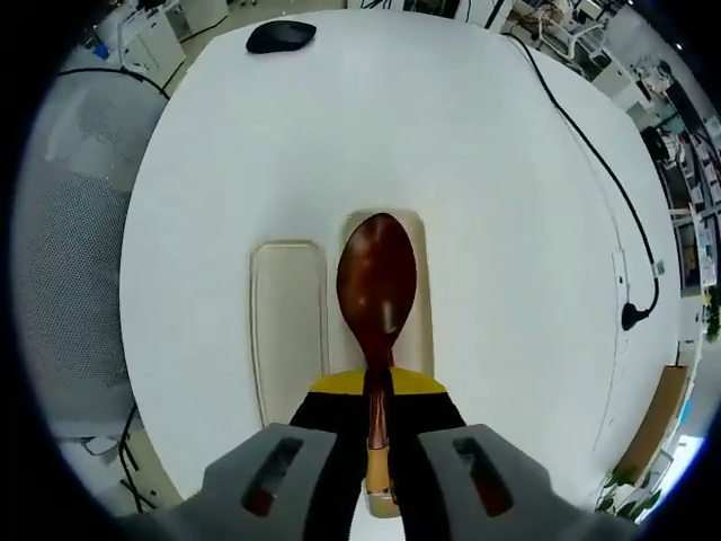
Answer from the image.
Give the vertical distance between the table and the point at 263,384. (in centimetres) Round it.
0
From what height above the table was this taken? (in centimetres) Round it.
16
